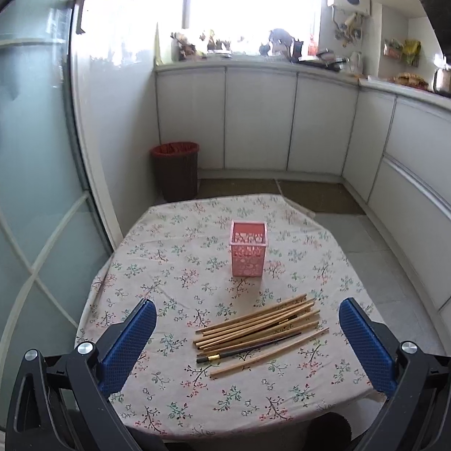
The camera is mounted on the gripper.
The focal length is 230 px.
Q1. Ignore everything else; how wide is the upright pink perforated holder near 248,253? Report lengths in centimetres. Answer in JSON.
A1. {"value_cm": 6.9}

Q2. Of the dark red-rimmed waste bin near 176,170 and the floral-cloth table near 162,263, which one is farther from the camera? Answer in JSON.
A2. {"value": "dark red-rimmed waste bin"}

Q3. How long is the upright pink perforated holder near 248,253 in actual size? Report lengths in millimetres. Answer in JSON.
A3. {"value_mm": 121}

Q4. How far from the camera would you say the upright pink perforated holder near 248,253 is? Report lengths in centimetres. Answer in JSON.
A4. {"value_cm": 45.0}

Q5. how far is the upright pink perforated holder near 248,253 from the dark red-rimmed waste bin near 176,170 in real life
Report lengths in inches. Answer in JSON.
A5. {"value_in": 31.6}

